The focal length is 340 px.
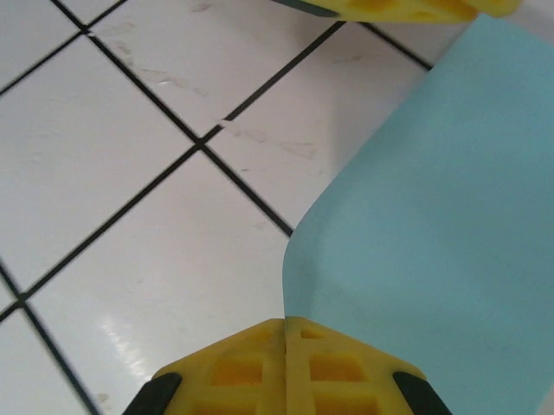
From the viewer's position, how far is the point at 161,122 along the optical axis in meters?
0.16

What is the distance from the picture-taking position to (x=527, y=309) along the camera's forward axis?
0.406 feet

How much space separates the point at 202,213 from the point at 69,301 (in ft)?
0.21

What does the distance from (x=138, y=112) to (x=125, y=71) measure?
0.03 meters

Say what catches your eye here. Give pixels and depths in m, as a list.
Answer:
- paper [433, 190]: 0.139 m

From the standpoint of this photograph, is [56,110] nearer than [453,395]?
No

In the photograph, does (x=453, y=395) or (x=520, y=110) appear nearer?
(x=453, y=395)

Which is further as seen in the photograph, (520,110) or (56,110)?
(56,110)

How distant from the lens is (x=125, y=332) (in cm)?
13.5

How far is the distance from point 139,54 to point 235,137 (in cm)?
7.3

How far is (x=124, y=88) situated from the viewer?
16.9 centimetres

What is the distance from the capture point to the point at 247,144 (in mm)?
154

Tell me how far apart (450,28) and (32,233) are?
215 millimetres

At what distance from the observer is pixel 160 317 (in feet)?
0.44

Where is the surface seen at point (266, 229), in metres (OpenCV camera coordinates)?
(-0.004, 0.008, 0.142)

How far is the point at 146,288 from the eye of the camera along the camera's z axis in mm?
139

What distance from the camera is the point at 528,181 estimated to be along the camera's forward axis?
13.7 centimetres

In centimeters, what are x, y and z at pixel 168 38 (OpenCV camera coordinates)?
(-5.6, -9.0, 17.6)
